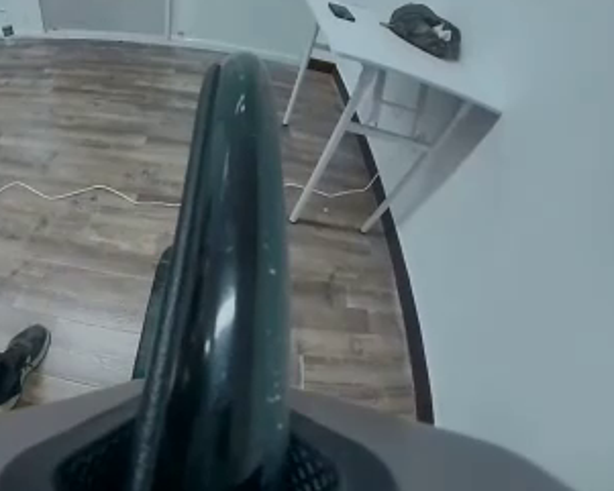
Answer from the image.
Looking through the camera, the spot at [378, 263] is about 1.46m away.
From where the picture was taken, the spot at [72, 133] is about 1.26m away.
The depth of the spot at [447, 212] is 1.21m.
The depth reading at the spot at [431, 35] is 1.04m.
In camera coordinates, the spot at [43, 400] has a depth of 0.68m.
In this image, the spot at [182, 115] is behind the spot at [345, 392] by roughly 0.50m.
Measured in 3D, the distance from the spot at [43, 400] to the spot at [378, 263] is 1.43m.
